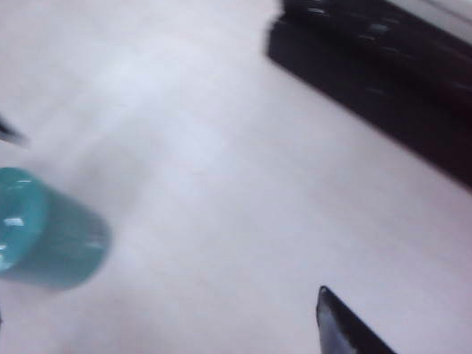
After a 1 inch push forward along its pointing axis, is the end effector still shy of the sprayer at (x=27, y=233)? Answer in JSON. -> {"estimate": true}
